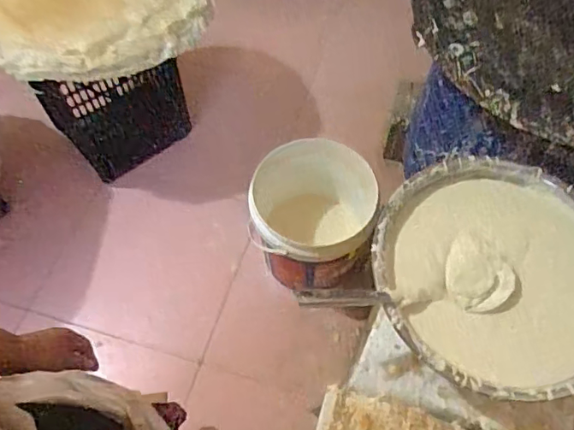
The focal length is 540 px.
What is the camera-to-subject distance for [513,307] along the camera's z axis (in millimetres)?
789

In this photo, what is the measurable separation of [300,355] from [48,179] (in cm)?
87.9

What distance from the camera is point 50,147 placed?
1.599 metres

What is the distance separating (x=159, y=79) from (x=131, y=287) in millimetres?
585

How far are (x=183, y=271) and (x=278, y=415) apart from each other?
0.493 metres

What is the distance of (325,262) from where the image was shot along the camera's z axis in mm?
1265

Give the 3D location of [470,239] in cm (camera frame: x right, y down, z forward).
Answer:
(29.1, 3.9, 83.5)

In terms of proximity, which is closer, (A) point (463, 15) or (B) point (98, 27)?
(A) point (463, 15)

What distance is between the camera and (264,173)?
57.62 inches

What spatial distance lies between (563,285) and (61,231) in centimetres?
131.3

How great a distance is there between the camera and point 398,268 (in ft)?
2.668

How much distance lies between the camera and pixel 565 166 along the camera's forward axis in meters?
0.874

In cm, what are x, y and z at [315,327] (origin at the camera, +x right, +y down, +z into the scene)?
(7.6, 30.1, 142.8)

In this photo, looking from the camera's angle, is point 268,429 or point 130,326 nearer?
point 268,429

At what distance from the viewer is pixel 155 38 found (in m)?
1.262

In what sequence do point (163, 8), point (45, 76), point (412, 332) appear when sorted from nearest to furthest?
point (412, 332) → point (45, 76) → point (163, 8)

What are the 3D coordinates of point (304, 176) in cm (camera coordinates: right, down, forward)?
(4.8, -10.5, 146.8)

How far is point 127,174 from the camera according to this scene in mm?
1678

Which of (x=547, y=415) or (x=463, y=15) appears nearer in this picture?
(x=547, y=415)

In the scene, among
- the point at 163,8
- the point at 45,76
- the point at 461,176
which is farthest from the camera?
the point at 163,8

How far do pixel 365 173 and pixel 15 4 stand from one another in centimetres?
95.4

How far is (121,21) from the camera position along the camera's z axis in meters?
1.408

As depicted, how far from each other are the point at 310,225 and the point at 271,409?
19.95 inches
